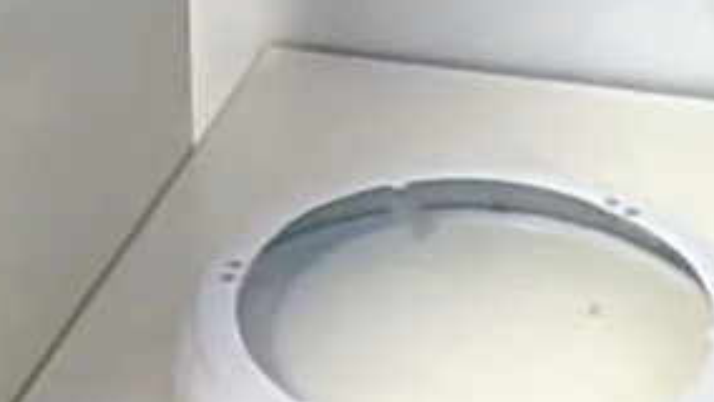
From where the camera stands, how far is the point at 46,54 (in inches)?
22.14

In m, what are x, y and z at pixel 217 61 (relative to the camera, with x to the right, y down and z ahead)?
(-0.071, -0.071, 0.853)

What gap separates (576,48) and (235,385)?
1.040 ft

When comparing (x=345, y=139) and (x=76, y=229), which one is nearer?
(x=76, y=229)

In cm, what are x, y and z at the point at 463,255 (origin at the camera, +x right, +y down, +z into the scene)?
(4.2, 2.1, 66.6)

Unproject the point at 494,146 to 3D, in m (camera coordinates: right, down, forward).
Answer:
(0.061, -0.024, 0.756)

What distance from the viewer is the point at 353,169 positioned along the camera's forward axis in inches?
29.50

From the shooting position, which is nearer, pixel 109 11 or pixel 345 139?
pixel 109 11

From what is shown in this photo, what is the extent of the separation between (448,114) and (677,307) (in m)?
0.184

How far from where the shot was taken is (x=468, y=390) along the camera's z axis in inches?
23.45

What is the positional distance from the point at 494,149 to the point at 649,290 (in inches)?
5.50

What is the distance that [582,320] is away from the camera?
2.062ft

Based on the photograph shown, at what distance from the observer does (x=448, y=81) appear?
79.4 centimetres

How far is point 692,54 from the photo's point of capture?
2.548 feet

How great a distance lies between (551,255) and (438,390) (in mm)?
92

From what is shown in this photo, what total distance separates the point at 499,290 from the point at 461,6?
7.68 inches

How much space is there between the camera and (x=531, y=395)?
0.592 metres

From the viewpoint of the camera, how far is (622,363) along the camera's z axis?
60.5 cm

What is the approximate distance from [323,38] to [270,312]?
0.714ft

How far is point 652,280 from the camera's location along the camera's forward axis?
64.1 centimetres
